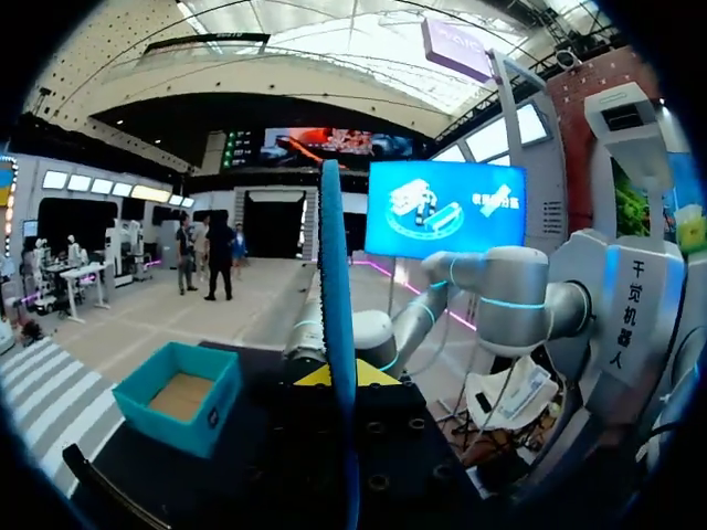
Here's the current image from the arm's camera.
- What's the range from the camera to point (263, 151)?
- 6.45 meters.
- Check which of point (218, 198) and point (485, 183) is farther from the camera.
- Point (218, 198).
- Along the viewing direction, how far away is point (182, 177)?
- 6.27 meters.
